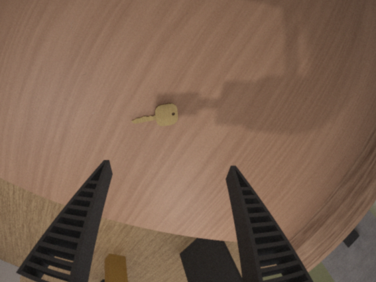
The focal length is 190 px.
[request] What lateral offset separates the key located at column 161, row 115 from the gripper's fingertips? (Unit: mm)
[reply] 12 mm to the left
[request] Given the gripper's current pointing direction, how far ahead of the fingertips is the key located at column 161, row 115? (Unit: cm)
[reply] 9.9 cm
